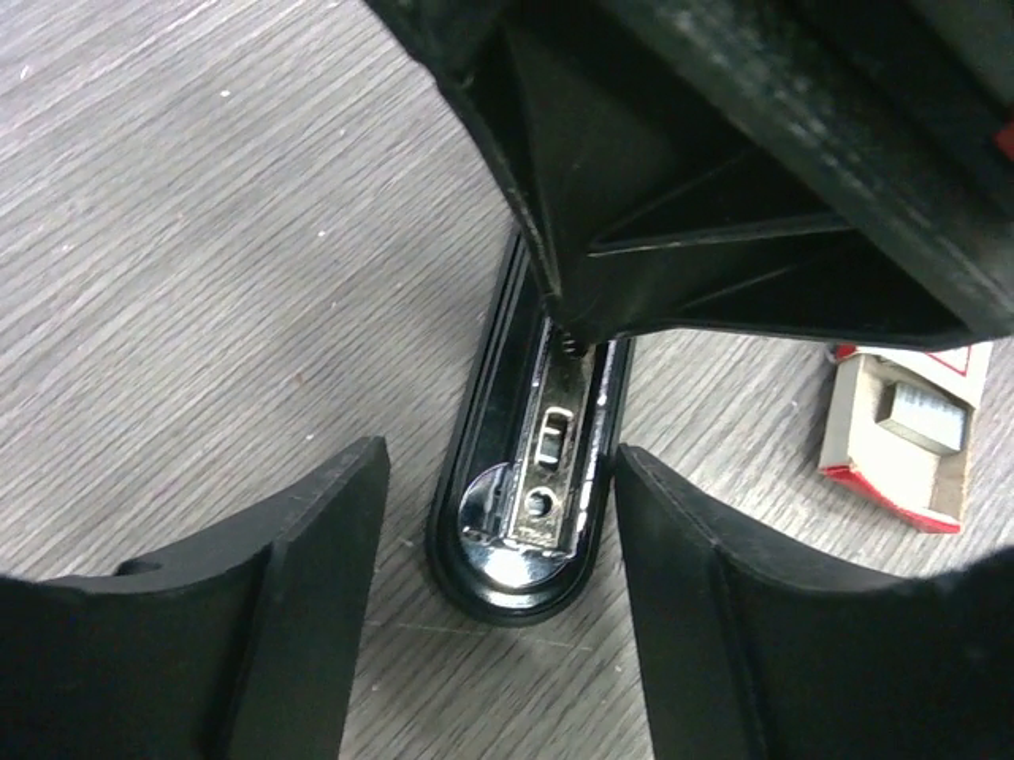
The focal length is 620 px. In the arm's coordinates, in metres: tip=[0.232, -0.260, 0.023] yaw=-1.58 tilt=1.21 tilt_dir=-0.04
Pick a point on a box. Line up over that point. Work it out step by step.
Box: pixel (895, 450)
Spot straight below the gripper: (497, 452)
Gap right in the picture ≈ 0.110 m
Gap up in the picture ≈ 0.005 m
Picture right, in the arm's axes = (cos(yaw), sin(yaw)) = (cos(-1.58), sin(-1.58)) = (-0.009, -1.000)
Picture up, in the arm's axes = (-sin(yaw), cos(yaw)) = (1.000, -0.009)
Move = gap right × picture right + gap up × picture up = 0.110 × (-0.009, -1.000) + 0.005 × (1.000, -0.009) = (0.004, -0.110) m
Goal = tip + move = (0.232, -0.260) + (0.004, -0.110) = (0.236, -0.370) m
Distance to move = √(0.004² + (-0.110)²) = 0.110 m
Lined up before the move (within 0.02 m)? 0.110 ≥ 0.02, so no
